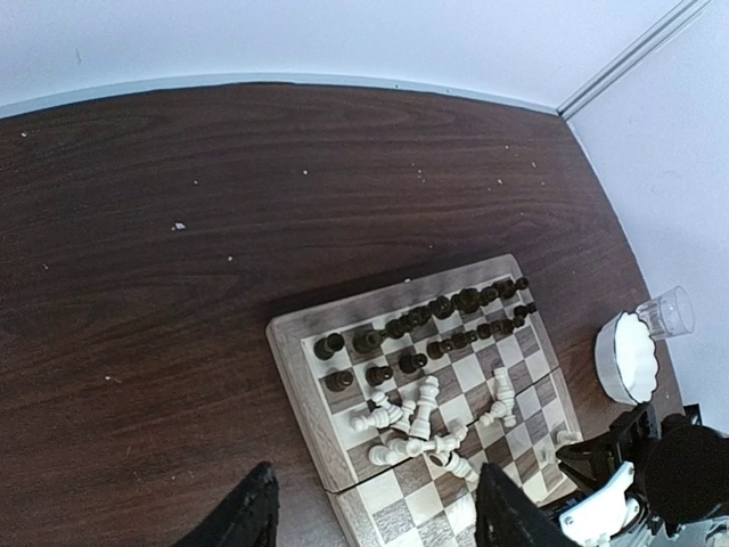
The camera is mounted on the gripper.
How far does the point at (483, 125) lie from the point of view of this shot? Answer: roughly 542 millimetres
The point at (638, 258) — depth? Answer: roughly 669 millimetres
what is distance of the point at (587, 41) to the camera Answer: roughly 522 millimetres
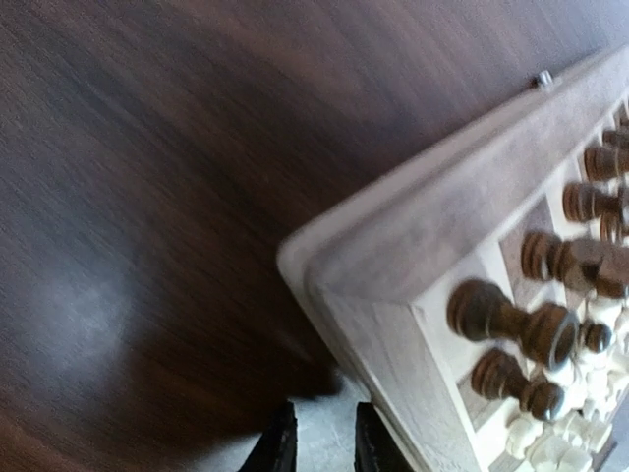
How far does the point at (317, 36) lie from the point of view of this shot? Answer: roughly 84 millimetres
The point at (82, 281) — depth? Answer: roughly 69 millimetres
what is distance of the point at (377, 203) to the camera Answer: roughly 93 millimetres
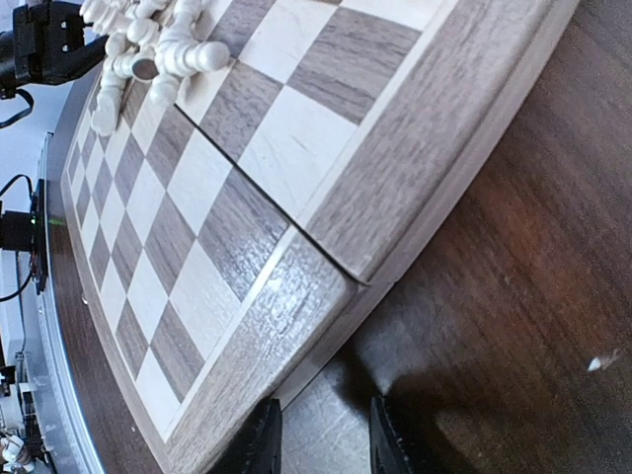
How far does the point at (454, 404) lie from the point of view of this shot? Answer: roughly 82 millimetres
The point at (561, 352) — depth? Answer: roughly 67 millimetres
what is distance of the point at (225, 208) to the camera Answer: roughly 115 millimetres
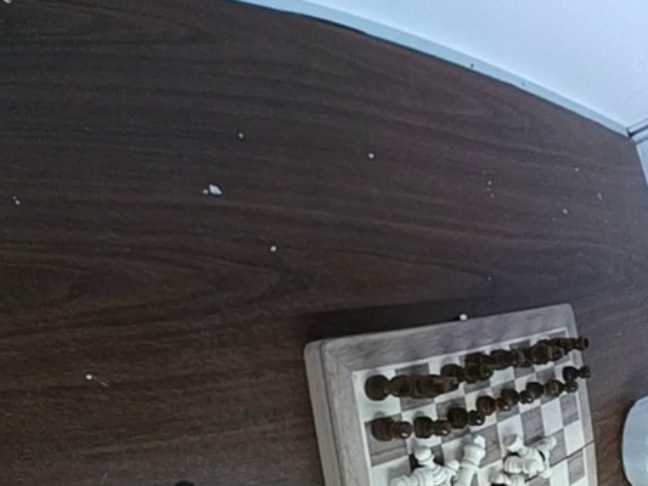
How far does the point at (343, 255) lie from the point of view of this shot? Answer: roughly 347 millimetres
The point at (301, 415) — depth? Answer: roughly 296 millimetres
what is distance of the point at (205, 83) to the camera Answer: roughly 330 millimetres
